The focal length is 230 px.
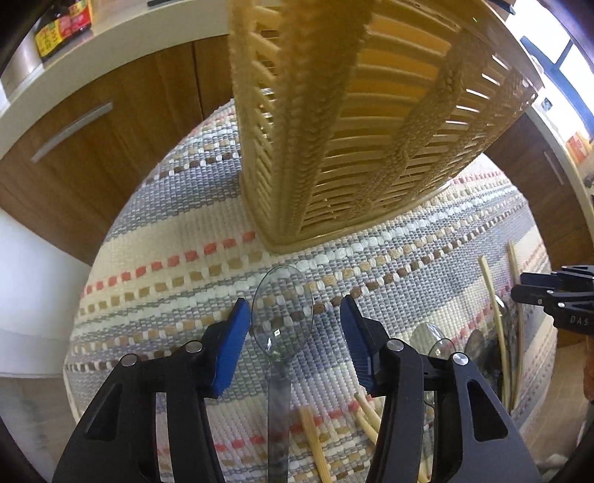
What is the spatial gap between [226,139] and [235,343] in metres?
0.15

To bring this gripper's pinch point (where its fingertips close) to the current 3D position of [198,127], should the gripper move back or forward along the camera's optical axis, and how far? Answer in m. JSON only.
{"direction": "forward", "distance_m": 0.041}

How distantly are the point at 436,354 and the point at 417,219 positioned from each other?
0.11 meters

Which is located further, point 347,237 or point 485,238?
point 485,238

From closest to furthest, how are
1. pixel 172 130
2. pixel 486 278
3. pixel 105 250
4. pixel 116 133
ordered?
1. pixel 105 250
2. pixel 486 278
3. pixel 116 133
4. pixel 172 130

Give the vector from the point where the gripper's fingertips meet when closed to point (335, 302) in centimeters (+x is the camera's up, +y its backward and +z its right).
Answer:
(0.0, -0.7, 2.4)

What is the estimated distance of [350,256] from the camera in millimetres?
149

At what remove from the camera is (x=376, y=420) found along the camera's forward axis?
113 mm

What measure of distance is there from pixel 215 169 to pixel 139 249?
0.265ft

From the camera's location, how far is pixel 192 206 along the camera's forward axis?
14.5cm

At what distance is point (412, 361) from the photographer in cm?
6.6

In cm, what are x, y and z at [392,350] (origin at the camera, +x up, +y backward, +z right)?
(-3.8, -7.3, 3.5)

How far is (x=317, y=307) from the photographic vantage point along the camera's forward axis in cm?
13.6

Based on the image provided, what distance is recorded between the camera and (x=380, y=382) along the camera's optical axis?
0.206ft

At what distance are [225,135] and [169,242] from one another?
10.0 centimetres

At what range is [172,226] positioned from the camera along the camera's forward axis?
0.454 feet

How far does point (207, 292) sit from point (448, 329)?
0.18 meters

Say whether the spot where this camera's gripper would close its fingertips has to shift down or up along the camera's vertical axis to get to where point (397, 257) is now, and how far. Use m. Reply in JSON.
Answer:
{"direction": "up", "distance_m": 0.027}

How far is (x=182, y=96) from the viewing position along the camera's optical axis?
0.648 ft

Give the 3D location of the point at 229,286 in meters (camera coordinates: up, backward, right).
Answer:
(-0.024, -0.132, -0.040)

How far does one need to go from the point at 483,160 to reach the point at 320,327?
311 mm

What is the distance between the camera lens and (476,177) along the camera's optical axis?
0.669ft

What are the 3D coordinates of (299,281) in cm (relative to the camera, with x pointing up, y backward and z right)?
(-2.2, -13.9, 0.2)

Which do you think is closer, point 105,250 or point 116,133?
point 105,250

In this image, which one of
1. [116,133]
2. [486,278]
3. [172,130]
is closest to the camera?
[486,278]

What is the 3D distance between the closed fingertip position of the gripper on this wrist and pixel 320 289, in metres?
0.02

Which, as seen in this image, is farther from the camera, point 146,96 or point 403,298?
point 146,96
